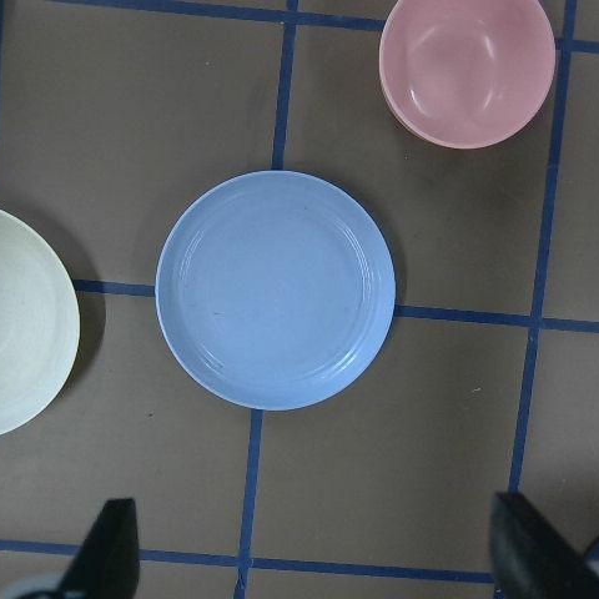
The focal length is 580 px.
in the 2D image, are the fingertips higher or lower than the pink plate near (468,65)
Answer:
Lower
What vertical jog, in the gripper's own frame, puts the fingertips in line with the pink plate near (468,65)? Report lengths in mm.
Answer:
up by 217
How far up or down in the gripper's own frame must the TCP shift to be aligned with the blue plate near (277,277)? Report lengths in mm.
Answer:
up by 38
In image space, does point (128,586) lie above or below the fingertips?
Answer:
Below
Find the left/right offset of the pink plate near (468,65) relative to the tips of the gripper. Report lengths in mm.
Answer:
right by 156
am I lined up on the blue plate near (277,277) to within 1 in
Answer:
Nope
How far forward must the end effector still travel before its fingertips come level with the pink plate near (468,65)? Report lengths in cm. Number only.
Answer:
35.3
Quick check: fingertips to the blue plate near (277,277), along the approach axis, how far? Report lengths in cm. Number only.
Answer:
35.1
